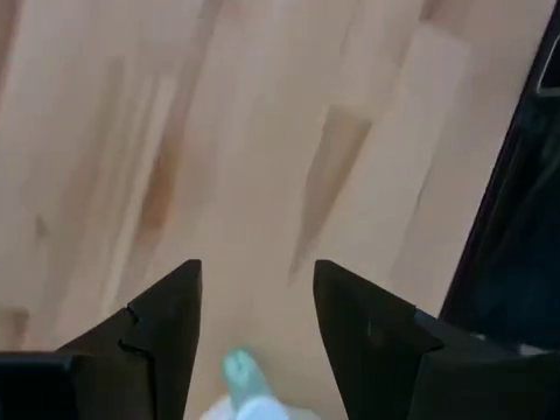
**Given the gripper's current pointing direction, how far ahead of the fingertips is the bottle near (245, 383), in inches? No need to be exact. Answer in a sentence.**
The fingertips would draw level with the bottle near (245, 383) after a forward move of 4 inches.

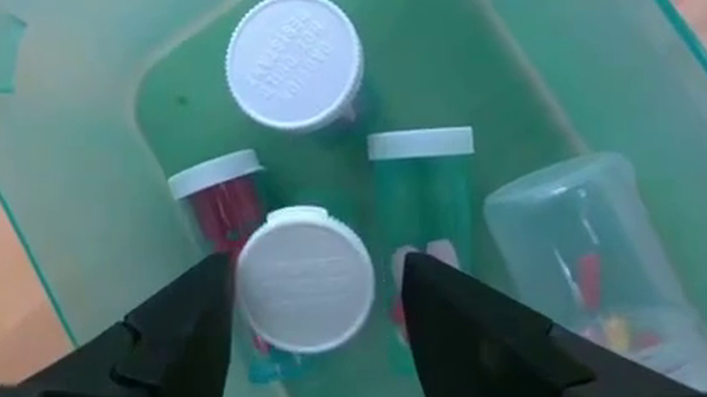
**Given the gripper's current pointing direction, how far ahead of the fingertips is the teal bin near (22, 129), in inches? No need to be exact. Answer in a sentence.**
The fingertips would draw level with the teal bin near (22, 129) after a forward move of 4 inches.

